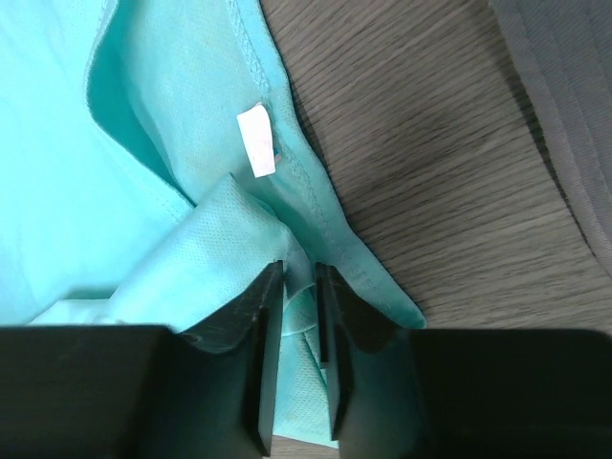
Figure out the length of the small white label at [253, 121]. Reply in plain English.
The maximum extent of the small white label at [253, 121] is roughly 1.0 inches.

